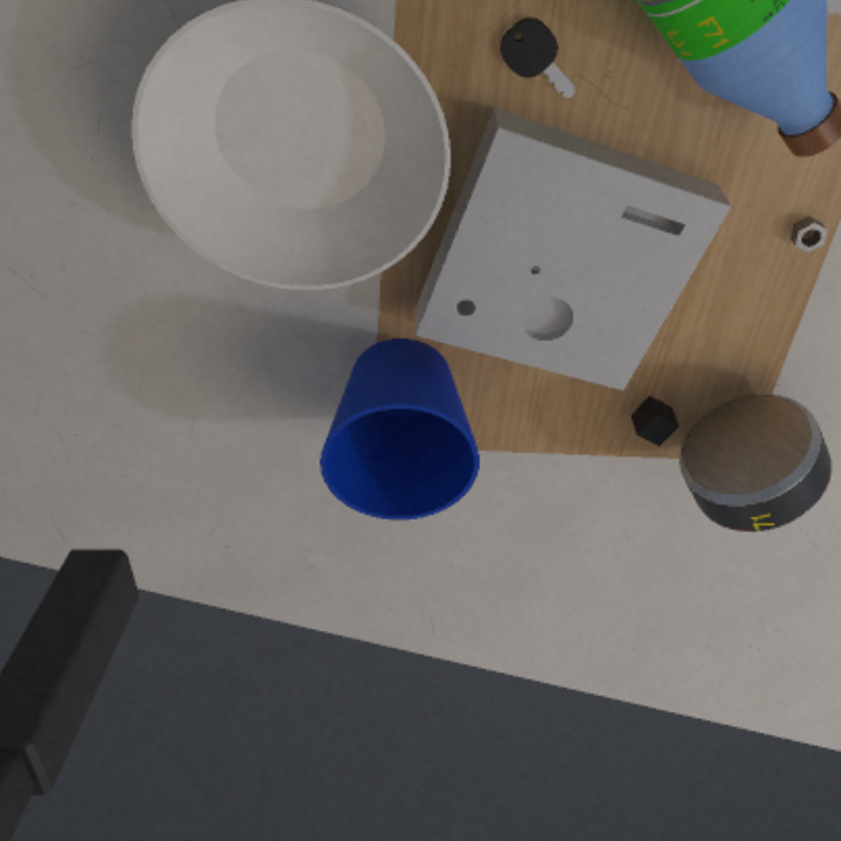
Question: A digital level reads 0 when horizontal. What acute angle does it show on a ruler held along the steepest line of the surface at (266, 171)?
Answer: 0°.

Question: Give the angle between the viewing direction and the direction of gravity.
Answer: 41°.

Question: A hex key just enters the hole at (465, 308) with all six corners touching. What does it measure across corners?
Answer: 1.0 cm.

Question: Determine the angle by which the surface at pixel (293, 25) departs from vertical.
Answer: 47°.

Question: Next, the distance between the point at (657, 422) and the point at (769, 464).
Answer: 7.2 cm.

